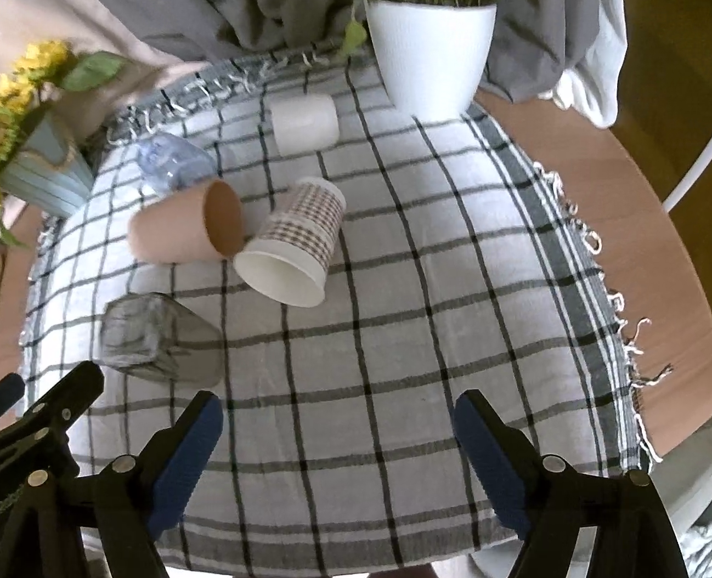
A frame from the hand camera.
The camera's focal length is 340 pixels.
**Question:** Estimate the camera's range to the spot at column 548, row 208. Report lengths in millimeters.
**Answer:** 290 mm.

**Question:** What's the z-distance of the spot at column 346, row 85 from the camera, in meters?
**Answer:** 0.408 m.

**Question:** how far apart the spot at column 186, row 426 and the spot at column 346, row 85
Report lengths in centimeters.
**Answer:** 45.9 cm.

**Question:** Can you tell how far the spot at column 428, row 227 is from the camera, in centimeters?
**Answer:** 30.0 cm.

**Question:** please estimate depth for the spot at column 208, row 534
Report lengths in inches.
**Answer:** 8.1 in.

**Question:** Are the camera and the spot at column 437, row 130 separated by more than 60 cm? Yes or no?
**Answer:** No.

